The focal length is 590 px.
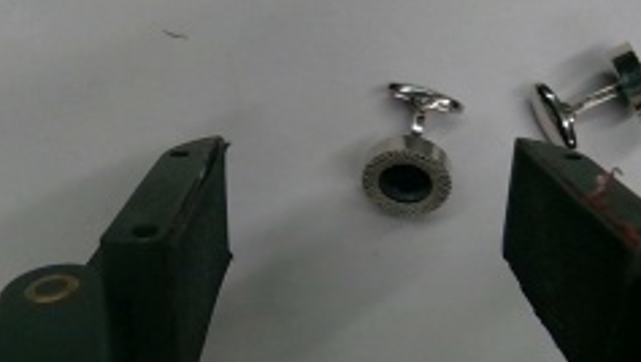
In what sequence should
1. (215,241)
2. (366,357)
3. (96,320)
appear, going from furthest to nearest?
(366,357), (215,241), (96,320)

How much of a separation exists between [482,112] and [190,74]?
6.7 cm

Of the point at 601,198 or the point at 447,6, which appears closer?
the point at 601,198

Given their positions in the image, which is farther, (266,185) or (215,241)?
(266,185)

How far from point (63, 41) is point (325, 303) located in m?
0.08

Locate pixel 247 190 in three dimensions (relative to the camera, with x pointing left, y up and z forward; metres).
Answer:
(0.016, -0.002, 0.127)

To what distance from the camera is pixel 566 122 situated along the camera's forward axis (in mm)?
132

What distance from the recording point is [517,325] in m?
0.13

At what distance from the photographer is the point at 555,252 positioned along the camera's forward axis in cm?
8.4

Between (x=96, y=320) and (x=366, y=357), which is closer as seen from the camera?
(x=96, y=320)

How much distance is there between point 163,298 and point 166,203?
0.53 inches

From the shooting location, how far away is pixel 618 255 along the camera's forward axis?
0.232ft

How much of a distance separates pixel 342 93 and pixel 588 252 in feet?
0.23

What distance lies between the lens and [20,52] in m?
0.13

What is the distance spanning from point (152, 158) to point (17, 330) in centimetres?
7.0

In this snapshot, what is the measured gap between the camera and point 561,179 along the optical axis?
0.08m

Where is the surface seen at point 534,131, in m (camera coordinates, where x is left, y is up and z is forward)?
(-0.049, 0.012, 0.135)

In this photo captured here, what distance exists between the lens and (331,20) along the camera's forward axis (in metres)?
0.14

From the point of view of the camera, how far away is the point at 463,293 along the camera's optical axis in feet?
0.42

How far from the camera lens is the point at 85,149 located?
12.6 centimetres

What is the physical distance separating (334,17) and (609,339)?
0.296 feet

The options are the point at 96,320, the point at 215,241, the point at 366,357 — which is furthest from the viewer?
the point at 366,357

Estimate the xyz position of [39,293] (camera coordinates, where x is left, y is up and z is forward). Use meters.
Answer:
(0.032, -0.013, 0.066)
